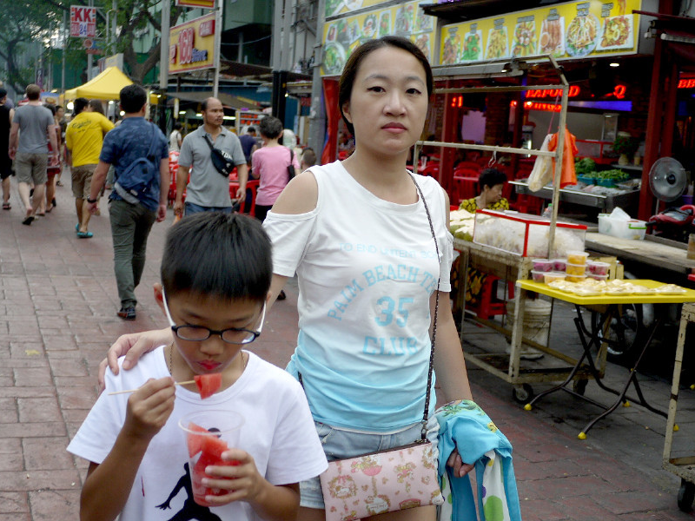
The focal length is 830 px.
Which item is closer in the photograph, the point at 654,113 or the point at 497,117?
the point at 654,113

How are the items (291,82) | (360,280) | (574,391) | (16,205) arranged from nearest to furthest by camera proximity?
(360,280) → (574,391) → (16,205) → (291,82)

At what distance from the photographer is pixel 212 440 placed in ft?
5.10

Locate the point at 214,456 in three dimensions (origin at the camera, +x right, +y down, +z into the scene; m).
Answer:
(-0.25, 0.37, 1.56)

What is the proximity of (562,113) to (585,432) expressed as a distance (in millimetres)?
2148

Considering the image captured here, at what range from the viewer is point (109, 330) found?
272 inches

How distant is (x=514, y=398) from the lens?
6.09 meters

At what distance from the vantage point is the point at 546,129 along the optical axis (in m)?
17.5

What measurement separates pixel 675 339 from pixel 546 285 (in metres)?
2.23

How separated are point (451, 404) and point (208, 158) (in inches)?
237

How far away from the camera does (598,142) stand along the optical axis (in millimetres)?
14956

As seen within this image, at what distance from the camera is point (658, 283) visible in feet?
19.1

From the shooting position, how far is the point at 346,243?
2.26m

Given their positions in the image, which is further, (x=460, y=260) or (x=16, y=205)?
(x=16, y=205)

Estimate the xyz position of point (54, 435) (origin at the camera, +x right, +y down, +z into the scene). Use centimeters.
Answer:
(-164, 98, 459)

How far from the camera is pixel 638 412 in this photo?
6.08 m

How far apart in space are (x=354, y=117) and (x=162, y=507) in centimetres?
119

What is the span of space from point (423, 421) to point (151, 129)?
5.78 meters

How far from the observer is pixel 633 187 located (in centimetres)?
1194

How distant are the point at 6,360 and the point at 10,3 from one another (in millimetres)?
54922

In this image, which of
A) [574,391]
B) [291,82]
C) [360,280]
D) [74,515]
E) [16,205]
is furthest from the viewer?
[291,82]

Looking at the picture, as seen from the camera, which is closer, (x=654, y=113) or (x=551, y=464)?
(x=551, y=464)

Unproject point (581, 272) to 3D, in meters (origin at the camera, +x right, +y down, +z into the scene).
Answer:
(1.56, 0.08, 5.65)
